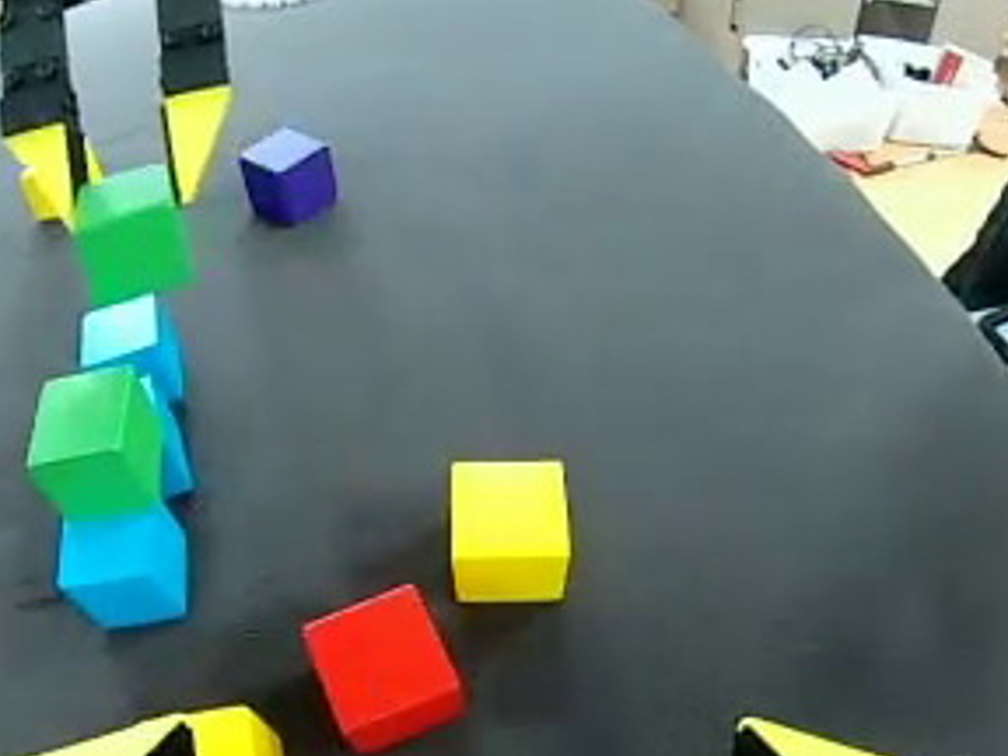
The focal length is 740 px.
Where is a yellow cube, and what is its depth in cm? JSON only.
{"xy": [509, 505], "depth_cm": 19.4}
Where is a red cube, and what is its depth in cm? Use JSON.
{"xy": [393, 687], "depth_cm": 16.8}
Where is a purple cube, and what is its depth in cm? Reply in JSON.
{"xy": [292, 166], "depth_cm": 29.3}
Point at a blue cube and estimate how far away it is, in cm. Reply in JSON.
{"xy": [120, 568], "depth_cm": 18.6}
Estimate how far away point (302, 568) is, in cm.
21.8
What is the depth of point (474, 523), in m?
0.19
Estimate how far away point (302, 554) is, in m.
0.22
